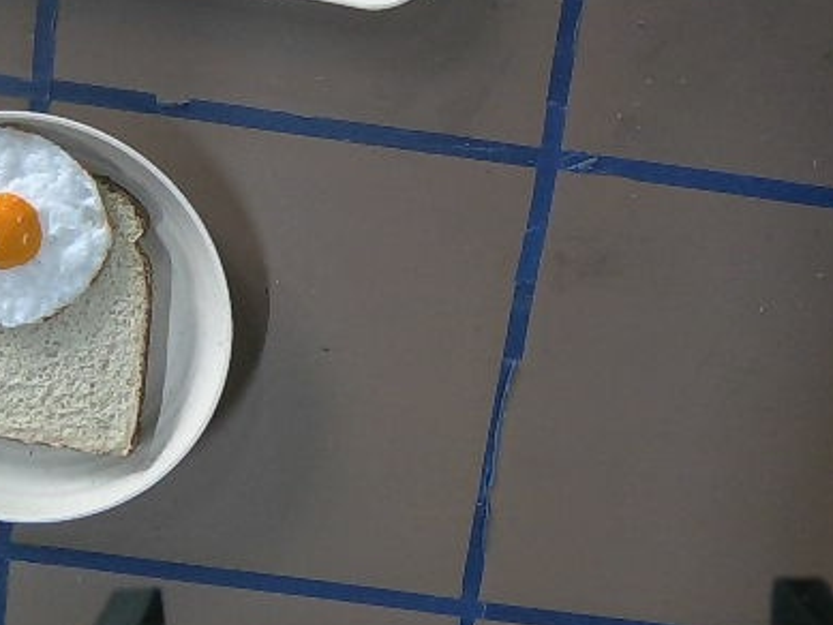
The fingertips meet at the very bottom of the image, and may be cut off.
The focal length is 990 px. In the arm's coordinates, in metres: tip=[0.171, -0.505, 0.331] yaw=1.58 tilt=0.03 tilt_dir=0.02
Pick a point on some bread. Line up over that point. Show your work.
Bread: at (56, 379)
Going straight down, the gripper lands at: (414, 280)
Gap right in the image ≈ -0.173 m
Gap up in the image ≈ -0.042 m
Image right, in the arm's axes = (cos(yaw), sin(yaw)) = (cos(1.58), sin(1.58)) = (-0.009, 1.000)
Image up, in the arm's axes = (-sin(yaw), cos(yaw)) = (-1.000, -0.009)
Move = gap right × image right + gap up × image up = -0.173 × (-0.009, 1.000) + (-0.042) × (-1.000, -0.009) = (0.044, -0.173) m
New position = tip + move = (0.171, -0.505) + (0.044, -0.173) = (0.215, -0.678) m
Length of the move = √(0.044² + (-0.173)²) = 0.179 m
Already lined up (within 0.02 m)? 0.179 ≥ 0.02, so no
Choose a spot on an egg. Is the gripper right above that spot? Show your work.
Egg: at (9, 230)
Going straight down, the gripper lands at: (414, 280)
Gap right in the image ≈ -0.184 m
Gap up in the image ≈ 0.032 m
Image right, in the arm's axes = (cos(yaw), sin(yaw)) = (cos(1.58), sin(1.58)) = (-0.009, 1.000)
Image up, in the arm's axes = (-sin(yaw), cos(yaw)) = (-1.000, -0.009)
Move = gap right × image right + gap up × image up = -0.184 × (-0.009, 1.000) + 0.032 × (-1.000, -0.009) = (-0.030, -0.184) m
New position = tip + move = (0.171, -0.505) + (-0.030, -0.184) = (0.141, -0.689) m
Length of the move = √((-0.030)² + (-0.184)²) = 0.186 m
Lined up (within 0.02 m)? 0.186 ≥ 0.02, so no
